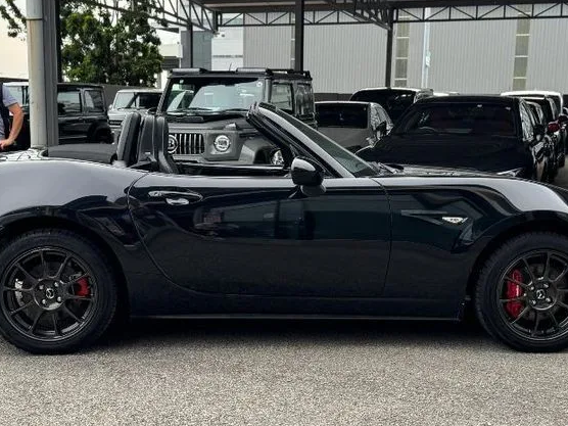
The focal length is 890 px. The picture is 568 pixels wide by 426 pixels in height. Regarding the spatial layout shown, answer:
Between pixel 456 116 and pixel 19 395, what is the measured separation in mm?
7563

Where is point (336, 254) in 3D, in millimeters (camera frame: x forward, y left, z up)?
(4696, -278, -222)

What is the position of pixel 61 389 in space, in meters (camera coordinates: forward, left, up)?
(4.17, 1.04, -0.83)

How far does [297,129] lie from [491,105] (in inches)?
248

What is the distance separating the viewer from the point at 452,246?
4727 millimetres

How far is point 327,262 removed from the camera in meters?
4.70

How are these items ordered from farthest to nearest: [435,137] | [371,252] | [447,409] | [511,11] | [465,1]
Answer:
1. [511,11]
2. [465,1]
3. [435,137]
4. [371,252]
5. [447,409]

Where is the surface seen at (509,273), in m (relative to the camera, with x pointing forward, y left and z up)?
(4.76, -1.21, -0.32)

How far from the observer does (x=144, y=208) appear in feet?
15.4

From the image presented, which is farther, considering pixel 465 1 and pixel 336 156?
pixel 465 1

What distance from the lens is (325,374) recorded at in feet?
14.5

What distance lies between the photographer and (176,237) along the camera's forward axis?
15.4 feet

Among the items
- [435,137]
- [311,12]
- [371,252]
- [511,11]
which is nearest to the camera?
[371,252]

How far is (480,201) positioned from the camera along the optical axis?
15.6 feet

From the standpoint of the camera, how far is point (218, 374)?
4.41 m

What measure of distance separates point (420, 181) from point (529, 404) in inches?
54.1

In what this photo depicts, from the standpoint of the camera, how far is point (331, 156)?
492 centimetres

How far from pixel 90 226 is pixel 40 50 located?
5.92 m

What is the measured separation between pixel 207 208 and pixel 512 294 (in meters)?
1.70

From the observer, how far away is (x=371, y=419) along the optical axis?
149 inches

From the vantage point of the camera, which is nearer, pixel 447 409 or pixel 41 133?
pixel 447 409

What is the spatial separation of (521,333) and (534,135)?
22.5ft

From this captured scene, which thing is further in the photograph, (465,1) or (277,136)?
(465,1)
